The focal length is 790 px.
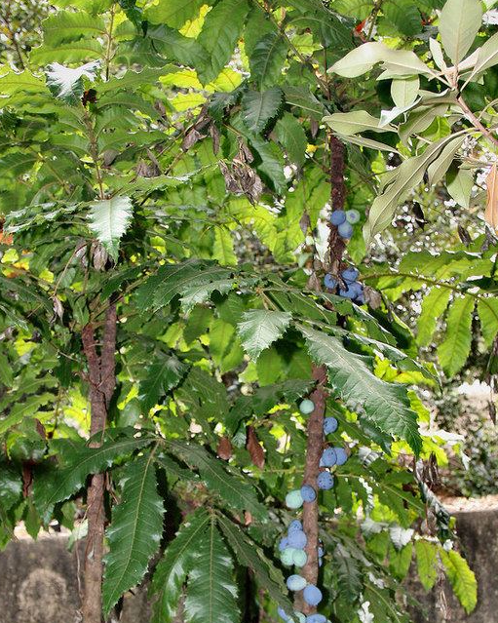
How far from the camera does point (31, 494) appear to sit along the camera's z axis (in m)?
1.64

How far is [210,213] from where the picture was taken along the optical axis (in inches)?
69.9

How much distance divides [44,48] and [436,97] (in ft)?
2.67

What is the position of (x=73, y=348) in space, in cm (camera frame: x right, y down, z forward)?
(-39, 8, 174)

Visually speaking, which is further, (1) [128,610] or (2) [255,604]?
(1) [128,610]

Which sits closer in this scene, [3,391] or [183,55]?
[183,55]

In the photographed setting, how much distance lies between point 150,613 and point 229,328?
48.5 inches

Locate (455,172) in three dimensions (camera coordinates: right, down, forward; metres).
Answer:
(0.30, -0.20, 1.18)

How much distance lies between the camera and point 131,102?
1.44 metres

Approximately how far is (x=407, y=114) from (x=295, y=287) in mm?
487

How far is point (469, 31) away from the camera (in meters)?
0.84

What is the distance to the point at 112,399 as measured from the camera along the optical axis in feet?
5.69

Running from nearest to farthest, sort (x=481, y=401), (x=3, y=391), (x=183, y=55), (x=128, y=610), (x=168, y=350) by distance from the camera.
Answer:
(x=183, y=55) < (x=168, y=350) < (x=128, y=610) < (x=3, y=391) < (x=481, y=401)

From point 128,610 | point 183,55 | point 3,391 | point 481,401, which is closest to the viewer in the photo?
point 183,55

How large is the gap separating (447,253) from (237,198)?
20.5 inches

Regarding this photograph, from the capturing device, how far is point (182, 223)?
1.87 meters

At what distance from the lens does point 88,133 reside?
1458 millimetres

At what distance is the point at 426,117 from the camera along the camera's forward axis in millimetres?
975

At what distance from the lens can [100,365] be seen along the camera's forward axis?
1.66 m

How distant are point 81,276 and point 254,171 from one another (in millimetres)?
522

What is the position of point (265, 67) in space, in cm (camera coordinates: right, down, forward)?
(3, -42, 139)

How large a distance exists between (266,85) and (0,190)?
612 mm

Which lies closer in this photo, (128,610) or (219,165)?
(219,165)
